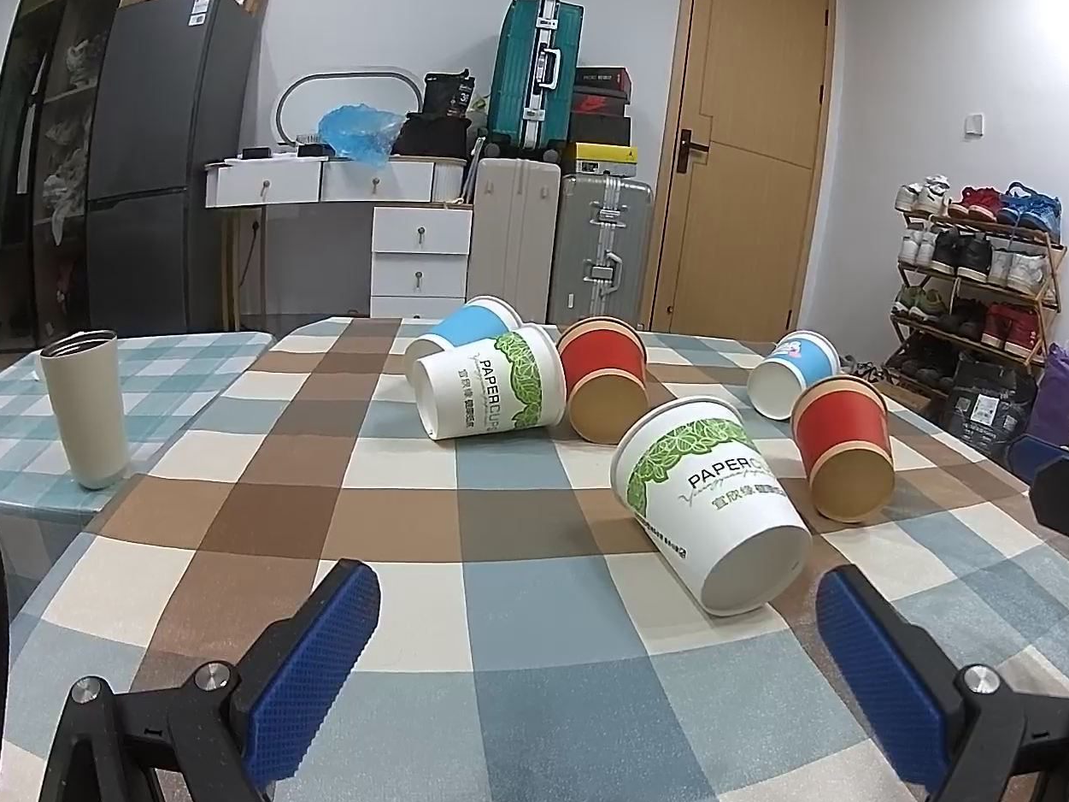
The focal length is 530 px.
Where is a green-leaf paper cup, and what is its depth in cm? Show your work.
Position in the image: (688, 471)
Edges: (654, 541), (769, 470)
Size in pixels = sqrt((769 - 654)^2 + (541 - 470)^2) = 135 px
Real size: about 5.9 cm
Distance from the camera = focal length * real size / size in pixels = 530 * 5.9 / 135 = 23.2 cm
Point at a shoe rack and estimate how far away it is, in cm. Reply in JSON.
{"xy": [1044, 301], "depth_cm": 130.2}
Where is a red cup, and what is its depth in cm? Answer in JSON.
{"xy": [840, 421], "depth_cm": 30.5}
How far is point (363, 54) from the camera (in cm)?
174.7
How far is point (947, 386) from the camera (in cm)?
166.0
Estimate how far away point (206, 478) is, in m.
0.25
